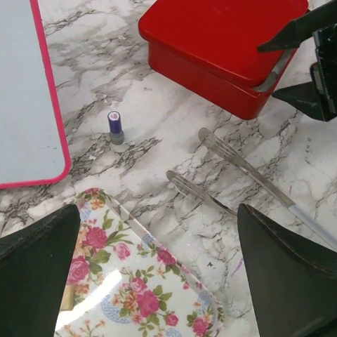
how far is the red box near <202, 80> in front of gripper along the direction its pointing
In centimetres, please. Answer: 27.7
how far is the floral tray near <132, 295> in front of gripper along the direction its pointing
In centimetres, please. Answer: 2.8
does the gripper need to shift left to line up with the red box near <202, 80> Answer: no
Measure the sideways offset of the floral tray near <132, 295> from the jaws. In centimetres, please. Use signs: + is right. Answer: -3.6
